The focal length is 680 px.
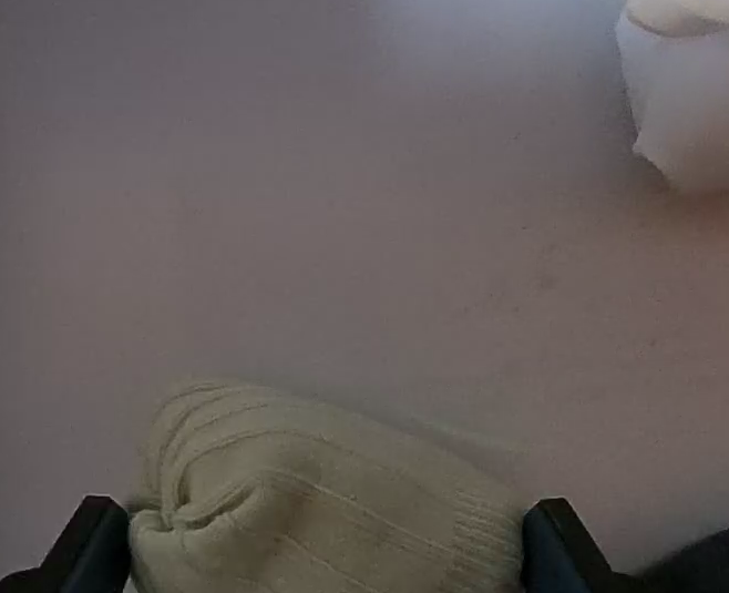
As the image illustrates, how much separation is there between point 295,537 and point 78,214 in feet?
0.295

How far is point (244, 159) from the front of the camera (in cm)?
15.2

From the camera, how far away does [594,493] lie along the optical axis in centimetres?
15.7

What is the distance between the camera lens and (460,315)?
155 mm

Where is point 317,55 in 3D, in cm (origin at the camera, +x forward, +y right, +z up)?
(15.3, -1.0, 5.6)

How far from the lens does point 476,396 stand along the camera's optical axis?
15.6cm

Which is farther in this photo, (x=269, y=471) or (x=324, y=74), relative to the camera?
(x=324, y=74)

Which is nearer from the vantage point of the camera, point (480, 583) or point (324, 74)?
point (480, 583)

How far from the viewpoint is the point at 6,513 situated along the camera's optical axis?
0.483 ft

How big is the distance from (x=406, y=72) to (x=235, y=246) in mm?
56

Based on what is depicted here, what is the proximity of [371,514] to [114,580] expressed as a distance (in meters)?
0.044

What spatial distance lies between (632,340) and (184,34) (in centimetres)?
12.9

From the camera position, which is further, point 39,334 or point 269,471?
point 39,334

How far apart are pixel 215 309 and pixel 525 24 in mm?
101

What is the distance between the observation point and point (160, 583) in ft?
0.344

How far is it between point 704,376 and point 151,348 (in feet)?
0.443

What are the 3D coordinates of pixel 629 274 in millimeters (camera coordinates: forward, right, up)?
(158, 64, 6)

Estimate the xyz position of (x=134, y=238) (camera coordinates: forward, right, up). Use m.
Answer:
(0.150, -0.052, 0.013)

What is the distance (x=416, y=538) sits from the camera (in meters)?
0.111

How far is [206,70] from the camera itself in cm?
15.1

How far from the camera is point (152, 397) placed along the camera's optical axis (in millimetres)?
151
